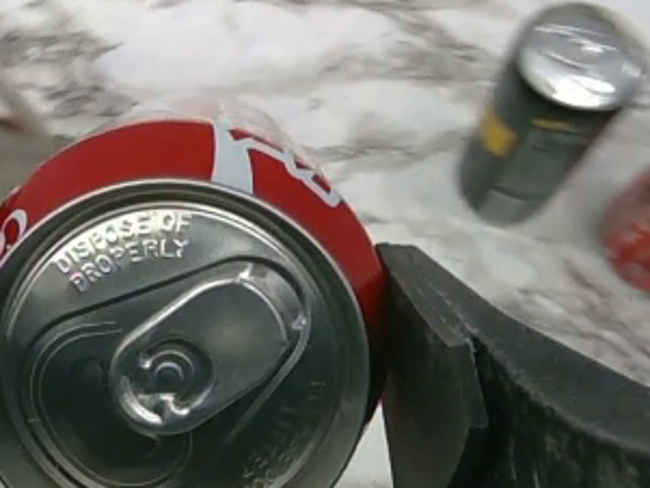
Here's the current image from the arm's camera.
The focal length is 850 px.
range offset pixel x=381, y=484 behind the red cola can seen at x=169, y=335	0.35m
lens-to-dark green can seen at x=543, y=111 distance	0.38m
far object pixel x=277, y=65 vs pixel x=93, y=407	pixel x=277, y=65
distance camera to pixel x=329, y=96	0.52m
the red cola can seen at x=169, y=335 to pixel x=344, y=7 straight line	0.46m
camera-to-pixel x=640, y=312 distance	0.50m
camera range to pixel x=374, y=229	0.50m
